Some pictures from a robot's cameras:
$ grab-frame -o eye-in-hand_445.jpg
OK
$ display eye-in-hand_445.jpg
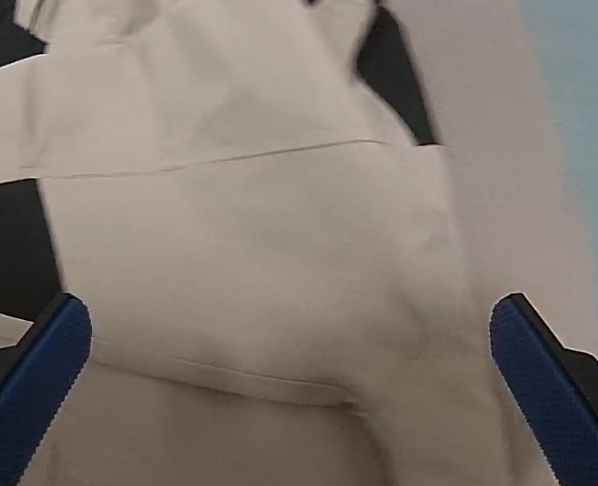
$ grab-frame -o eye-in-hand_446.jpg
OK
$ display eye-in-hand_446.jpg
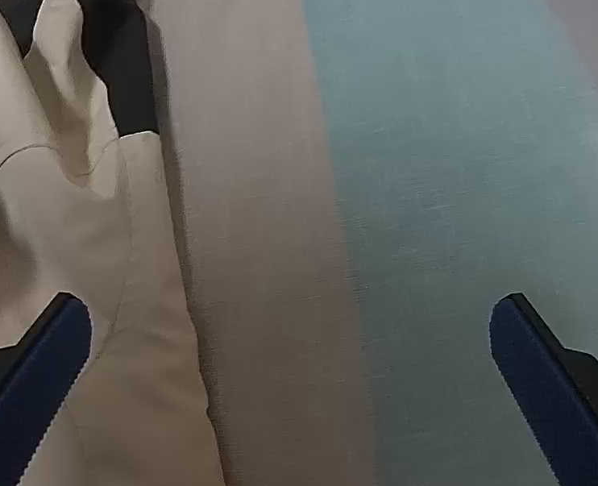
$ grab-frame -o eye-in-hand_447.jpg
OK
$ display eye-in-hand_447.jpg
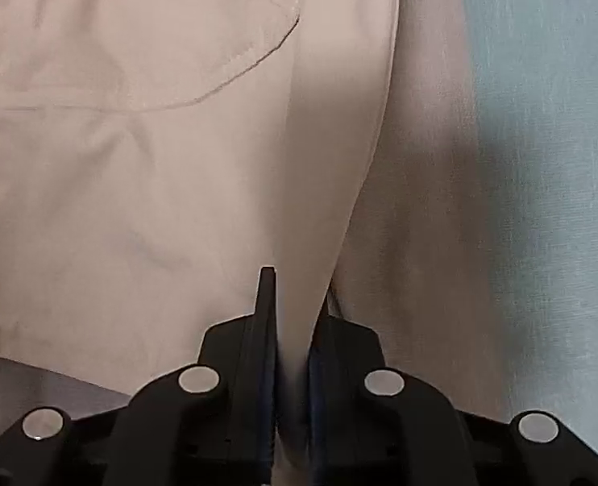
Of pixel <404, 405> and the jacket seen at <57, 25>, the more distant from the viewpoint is the jacket seen at <57, 25>.
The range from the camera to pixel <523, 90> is 190 mm.
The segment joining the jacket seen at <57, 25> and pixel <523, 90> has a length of 205 mm.
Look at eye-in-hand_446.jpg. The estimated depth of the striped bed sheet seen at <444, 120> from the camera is 230 mm.
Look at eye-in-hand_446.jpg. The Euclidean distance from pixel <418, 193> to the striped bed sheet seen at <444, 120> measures 41 mm.
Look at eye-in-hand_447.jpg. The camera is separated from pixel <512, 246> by 194 mm.
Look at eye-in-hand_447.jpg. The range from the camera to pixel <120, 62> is 185 mm.
